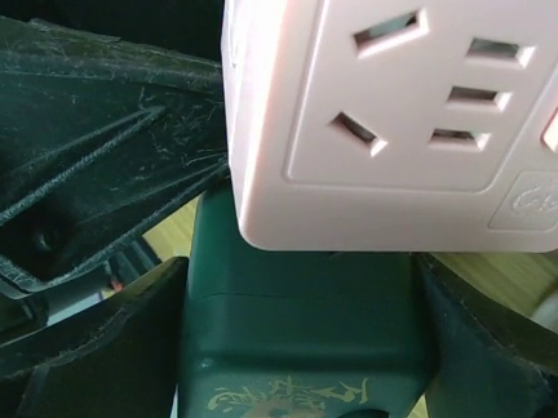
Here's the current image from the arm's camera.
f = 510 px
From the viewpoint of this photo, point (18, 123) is 12 cm away.
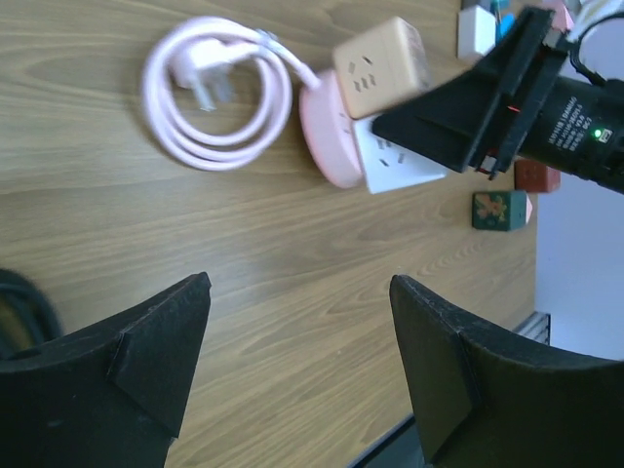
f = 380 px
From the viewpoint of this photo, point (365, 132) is 29 cm away.
